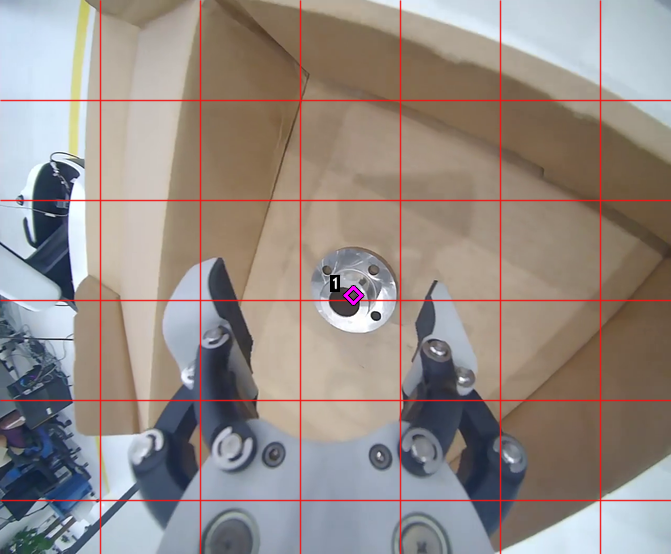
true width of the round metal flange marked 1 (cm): 5.5
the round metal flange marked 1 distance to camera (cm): 14.7
